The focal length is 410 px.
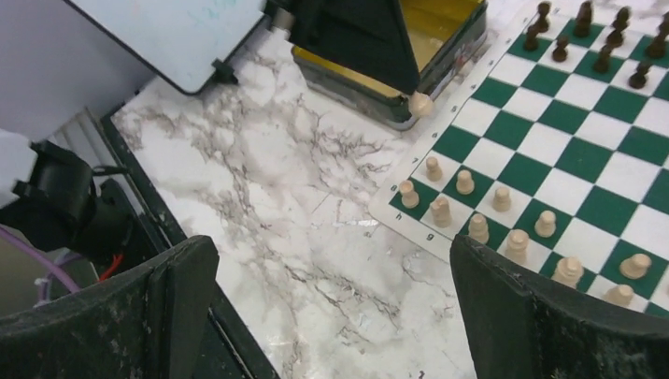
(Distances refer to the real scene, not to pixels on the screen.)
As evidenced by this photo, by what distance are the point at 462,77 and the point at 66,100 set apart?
1.978ft

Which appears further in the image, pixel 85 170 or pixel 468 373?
pixel 85 170

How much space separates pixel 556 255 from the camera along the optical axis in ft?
1.089

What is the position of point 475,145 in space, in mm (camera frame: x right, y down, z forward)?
(143, -44, 407)

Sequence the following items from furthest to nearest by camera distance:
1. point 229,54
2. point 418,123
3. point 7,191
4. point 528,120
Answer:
point 229,54, point 418,123, point 528,120, point 7,191

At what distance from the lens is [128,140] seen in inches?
23.60

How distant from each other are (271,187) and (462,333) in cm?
25.7

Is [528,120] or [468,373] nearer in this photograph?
[468,373]

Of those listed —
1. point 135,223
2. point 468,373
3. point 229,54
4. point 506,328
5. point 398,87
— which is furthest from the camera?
point 229,54

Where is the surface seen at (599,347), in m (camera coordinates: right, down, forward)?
(0.040, 0.024, 0.060)

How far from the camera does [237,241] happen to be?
0.448 metres

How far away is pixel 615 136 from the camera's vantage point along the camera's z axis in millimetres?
364

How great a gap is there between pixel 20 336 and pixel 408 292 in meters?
0.325

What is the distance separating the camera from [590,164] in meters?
0.359

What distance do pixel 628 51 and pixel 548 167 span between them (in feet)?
0.525

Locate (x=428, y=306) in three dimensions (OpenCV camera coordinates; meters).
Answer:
(0.081, 0.101, 0.348)

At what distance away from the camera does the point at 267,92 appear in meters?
0.552

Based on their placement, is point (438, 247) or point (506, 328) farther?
point (438, 247)

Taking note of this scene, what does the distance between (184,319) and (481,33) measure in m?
0.452

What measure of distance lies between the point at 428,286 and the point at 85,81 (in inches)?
24.32

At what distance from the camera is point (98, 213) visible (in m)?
0.448

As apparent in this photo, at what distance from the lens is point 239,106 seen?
556 mm

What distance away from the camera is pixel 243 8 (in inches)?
22.94
